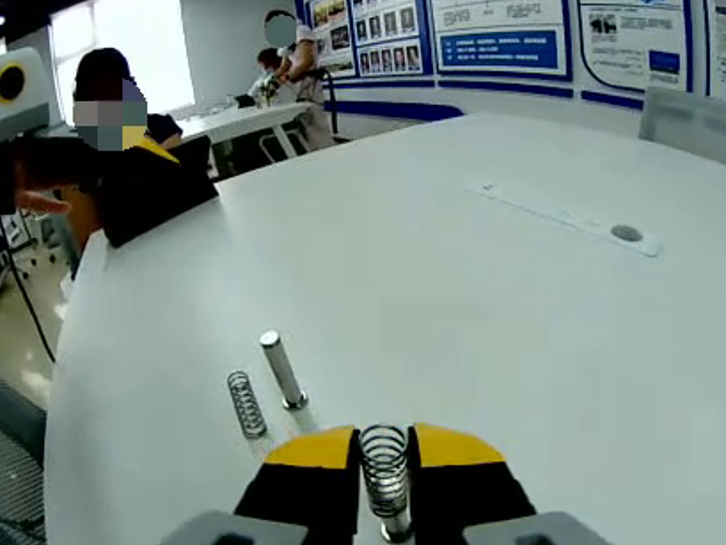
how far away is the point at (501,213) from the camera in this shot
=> It's roughly 17.0 inches from the lens.
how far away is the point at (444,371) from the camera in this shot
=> It's roughly 9.4 inches from the lens.
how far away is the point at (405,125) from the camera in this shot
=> It's roughly 127.7 inches from the lens.
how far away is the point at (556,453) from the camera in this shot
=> It's roughly 6.7 inches from the lens.
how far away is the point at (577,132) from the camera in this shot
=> It's roughly 30.6 inches from the lens.
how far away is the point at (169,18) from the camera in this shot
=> It's roughly 130.5 inches from the lens.
